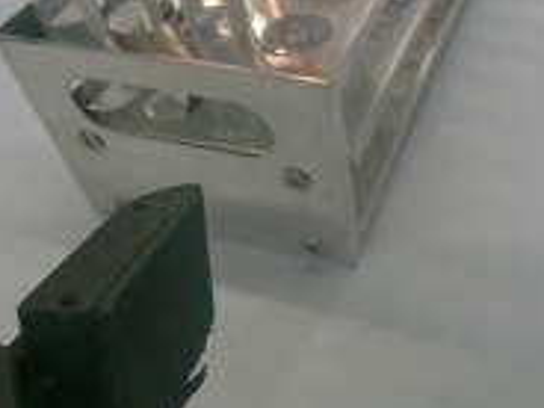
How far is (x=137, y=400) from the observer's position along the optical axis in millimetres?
79

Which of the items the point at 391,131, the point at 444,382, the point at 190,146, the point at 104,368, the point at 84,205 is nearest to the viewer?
the point at 104,368

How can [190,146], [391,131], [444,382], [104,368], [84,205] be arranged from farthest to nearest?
[84,205] → [391,131] → [190,146] → [444,382] → [104,368]

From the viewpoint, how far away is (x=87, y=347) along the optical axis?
7.3 centimetres

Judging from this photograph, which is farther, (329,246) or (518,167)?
(518,167)

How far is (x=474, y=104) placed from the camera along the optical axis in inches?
9.92

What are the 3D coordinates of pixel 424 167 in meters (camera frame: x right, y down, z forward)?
(0.056, -0.014, 0.233)

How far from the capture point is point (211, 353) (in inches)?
7.65

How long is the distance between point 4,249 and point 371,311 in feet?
0.433

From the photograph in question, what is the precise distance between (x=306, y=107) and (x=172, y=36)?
0.142 ft

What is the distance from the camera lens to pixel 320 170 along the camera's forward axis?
17.7 centimetres

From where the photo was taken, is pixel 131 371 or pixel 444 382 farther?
pixel 444 382

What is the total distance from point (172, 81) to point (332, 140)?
4.4 centimetres

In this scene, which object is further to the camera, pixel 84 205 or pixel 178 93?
pixel 84 205

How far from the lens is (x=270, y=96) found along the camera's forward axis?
16.4cm

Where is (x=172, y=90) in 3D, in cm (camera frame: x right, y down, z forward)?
(-2.5, -3.0, 17.7)

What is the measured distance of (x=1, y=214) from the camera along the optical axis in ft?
0.836

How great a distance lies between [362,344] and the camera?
186mm

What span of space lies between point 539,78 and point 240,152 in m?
0.144

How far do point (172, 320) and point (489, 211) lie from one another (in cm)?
15.1

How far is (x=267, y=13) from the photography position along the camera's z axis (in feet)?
0.582

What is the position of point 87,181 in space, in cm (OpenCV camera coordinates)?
(-6.1, -0.7, 23.3)

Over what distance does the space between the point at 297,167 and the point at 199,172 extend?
3.6 centimetres
